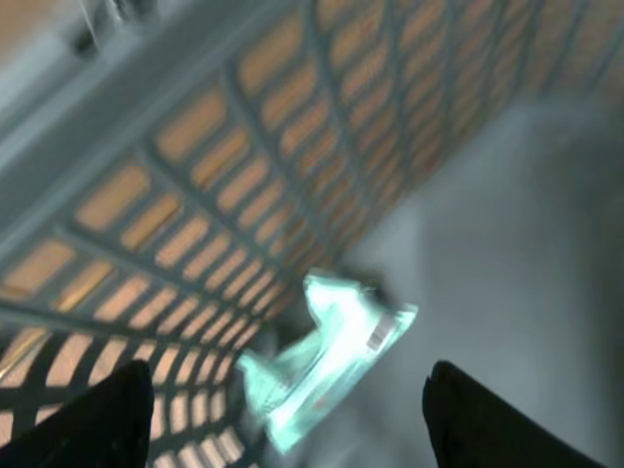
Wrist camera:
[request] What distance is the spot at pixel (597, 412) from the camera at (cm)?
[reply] 27.7 cm
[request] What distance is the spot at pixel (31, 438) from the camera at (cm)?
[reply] 5.9 cm
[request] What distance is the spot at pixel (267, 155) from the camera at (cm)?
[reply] 18.3 cm
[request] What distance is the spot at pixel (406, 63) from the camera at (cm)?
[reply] 20.5 cm
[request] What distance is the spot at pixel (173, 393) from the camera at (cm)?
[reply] 25.5 cm
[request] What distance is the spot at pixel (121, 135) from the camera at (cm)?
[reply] 12.7 cm
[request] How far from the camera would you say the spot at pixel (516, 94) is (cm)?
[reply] 33.1 cm
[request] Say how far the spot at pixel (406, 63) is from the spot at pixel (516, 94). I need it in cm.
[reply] 17.0 cm
